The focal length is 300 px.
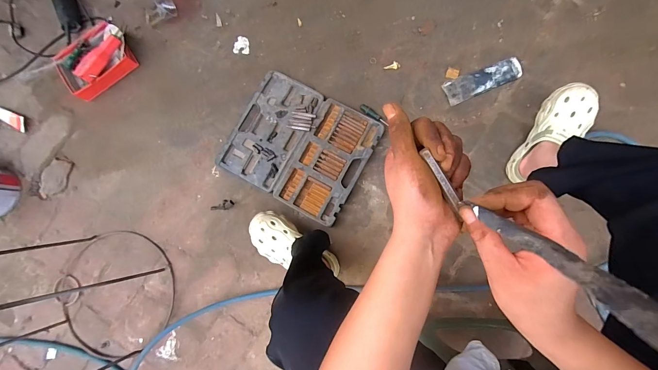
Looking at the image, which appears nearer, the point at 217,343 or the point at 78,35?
the point at 217,343

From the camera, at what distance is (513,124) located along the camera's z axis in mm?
856

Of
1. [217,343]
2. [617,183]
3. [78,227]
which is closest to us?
[617,183]

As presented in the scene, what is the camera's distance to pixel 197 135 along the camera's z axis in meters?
0.94

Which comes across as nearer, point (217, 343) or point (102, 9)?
point (217, 343)

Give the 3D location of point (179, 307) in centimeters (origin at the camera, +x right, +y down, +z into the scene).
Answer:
(-43.1, 35.2, 86.6)

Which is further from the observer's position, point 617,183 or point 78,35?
point 78,35

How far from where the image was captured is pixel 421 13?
0.91 metres

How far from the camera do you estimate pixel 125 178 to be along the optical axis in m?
0.93

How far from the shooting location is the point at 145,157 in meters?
0.95

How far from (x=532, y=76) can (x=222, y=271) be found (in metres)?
1.05

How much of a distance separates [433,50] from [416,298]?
836mm

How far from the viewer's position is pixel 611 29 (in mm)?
860

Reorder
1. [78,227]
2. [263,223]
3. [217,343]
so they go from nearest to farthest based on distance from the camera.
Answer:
[263,223] → [217,343] → [78,227]

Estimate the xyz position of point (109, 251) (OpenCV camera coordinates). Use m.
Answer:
(-0.653, 0.199, 0.895)

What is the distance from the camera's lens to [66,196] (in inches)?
36.71

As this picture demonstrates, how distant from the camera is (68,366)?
0.87 metres

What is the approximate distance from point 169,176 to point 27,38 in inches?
28.05

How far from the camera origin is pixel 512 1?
88.8cm

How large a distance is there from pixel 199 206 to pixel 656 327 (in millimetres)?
930

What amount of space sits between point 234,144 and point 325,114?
0.935 feet

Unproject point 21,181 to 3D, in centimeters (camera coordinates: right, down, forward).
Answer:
(-96.6, -1.0, 94.3)

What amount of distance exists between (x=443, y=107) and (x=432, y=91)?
57 mm
